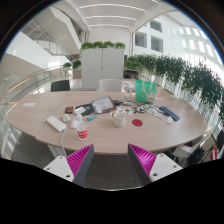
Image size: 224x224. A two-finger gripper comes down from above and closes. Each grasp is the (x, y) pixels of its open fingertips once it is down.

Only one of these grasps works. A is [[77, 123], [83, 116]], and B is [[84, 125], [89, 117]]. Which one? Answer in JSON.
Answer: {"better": "A", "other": "misses"}

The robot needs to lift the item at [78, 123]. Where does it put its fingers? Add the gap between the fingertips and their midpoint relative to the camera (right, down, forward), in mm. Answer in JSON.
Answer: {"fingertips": [[74, 121], [84, 118]], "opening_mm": 55, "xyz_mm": [-165, 43, 417]}

